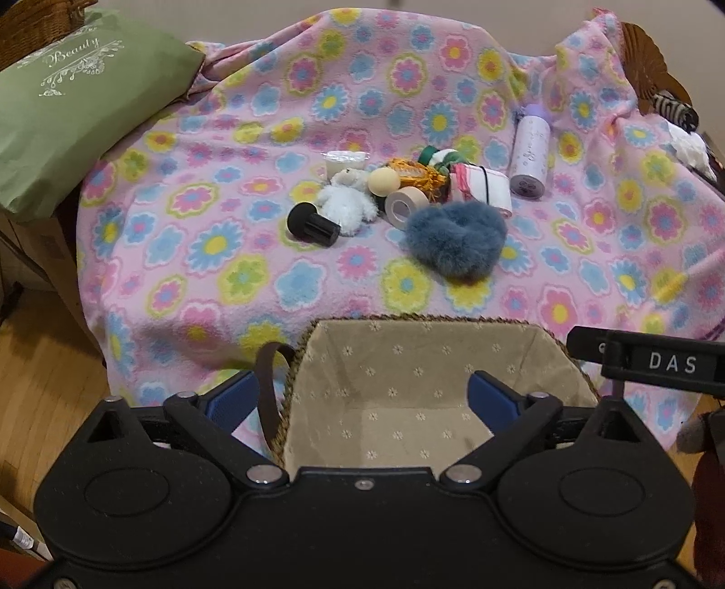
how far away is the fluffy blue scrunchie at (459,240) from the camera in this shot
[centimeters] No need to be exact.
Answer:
30 cm
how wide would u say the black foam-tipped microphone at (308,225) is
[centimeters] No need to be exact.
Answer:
3 cm
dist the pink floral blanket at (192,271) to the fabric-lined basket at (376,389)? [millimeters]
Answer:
222 mm
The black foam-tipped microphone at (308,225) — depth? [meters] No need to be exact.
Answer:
0.34 m
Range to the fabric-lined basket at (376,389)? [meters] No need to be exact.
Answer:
0.32 m
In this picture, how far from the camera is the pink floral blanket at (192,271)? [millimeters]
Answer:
317 mm
